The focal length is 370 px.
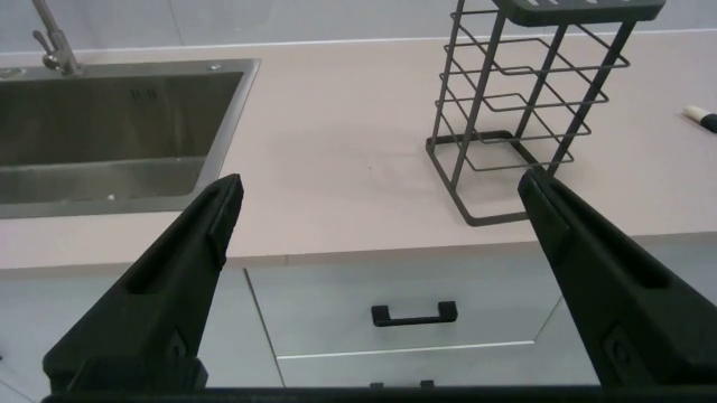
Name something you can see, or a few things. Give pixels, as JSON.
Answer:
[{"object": "rack", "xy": [527, 101]}]

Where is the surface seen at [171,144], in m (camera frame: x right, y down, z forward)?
(-0.360, -0.108, 0.697)

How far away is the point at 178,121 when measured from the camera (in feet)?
2.22

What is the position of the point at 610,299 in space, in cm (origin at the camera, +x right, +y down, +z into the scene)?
(5.8, 2.3, 8.3)

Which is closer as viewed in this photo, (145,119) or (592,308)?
(592,308)

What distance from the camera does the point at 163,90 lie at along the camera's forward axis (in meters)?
0.65

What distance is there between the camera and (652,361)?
0.229 feet

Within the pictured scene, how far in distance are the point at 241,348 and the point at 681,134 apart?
70.3 centimetres

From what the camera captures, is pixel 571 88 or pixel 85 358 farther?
pixel 571 88

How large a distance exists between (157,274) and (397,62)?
2.319ft

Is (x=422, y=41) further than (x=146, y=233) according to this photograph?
Yes

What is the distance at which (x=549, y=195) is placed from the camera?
0.366 feet

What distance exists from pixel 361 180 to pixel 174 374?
0.39 m

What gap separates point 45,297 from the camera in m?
0.36

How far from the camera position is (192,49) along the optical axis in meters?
0.75

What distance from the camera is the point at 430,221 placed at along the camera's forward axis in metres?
0.40

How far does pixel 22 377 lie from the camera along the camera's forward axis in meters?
0.48

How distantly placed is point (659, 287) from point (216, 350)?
479 mm
